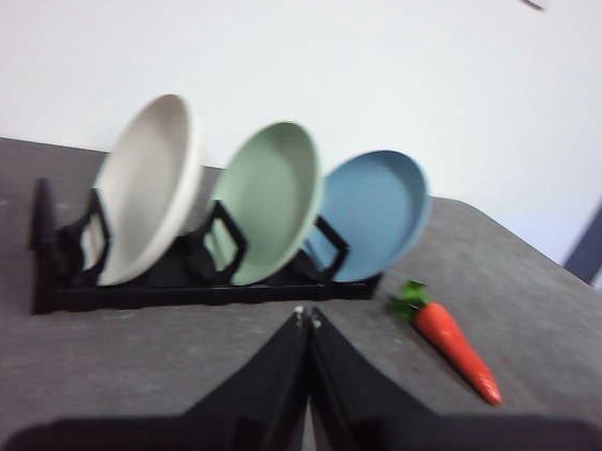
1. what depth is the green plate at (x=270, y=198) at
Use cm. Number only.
58
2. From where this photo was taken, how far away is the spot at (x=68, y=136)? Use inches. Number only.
30
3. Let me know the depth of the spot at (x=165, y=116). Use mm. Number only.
518
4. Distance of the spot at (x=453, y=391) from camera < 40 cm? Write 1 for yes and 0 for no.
0
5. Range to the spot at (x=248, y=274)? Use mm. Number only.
536
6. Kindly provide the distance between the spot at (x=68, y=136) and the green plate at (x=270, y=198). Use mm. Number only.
390
